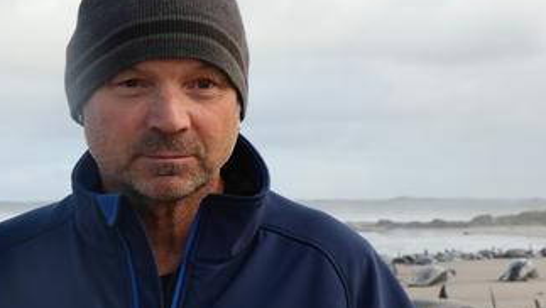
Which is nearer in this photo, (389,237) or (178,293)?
(178,293)

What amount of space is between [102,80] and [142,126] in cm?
11

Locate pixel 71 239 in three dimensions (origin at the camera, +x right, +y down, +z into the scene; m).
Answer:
(-0.36, 0.15, 2.27)

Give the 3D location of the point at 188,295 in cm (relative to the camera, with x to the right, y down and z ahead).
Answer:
(-14, 24, 215)

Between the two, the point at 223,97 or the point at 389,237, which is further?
the point at 389,237

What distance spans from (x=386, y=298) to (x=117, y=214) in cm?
50

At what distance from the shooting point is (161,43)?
7.16 feet

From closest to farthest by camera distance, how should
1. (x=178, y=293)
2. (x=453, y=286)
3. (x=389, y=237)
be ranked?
(x=178, y=293)
(x=453, y=286)
(x=389, y=237)

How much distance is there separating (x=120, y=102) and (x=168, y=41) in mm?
137

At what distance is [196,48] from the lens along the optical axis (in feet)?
7.19

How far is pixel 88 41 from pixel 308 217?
0.50 meters

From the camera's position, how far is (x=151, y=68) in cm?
220

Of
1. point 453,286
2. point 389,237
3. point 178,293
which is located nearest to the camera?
point 178,293

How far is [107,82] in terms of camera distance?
2227 mm

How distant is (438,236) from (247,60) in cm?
3958

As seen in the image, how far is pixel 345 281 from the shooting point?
224 cm

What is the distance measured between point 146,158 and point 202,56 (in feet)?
0.65

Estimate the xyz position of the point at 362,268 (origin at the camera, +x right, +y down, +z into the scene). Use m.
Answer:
(0.16, 0.20, 2.27)

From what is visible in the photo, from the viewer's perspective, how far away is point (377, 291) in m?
2.26

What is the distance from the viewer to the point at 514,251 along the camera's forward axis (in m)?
27.6

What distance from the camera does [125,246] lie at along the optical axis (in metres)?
2.18

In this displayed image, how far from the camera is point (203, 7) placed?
2.22 meters

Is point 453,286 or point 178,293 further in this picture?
point 453,286
